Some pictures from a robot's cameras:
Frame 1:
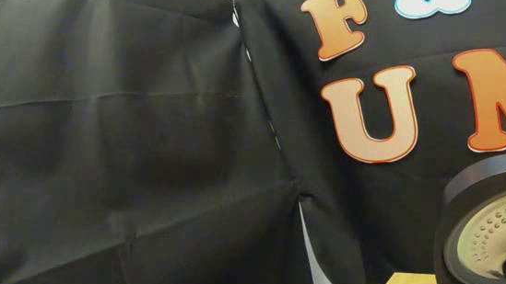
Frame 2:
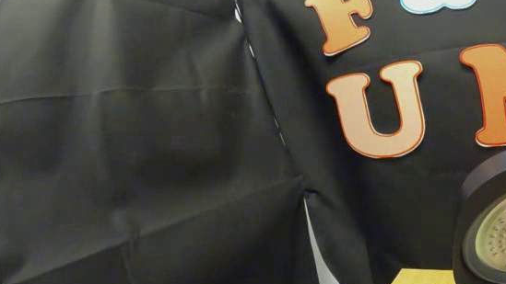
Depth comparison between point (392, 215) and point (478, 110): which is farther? Point (392, 215).
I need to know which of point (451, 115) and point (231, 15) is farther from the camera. Point (231, 15).
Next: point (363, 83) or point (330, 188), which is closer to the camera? Point (363, 83).
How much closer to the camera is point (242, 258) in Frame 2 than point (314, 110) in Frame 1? 250 mm.
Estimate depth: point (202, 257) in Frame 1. Around 714 mm.
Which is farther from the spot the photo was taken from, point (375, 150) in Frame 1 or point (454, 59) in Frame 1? Point (375, 150) in Frame 1.
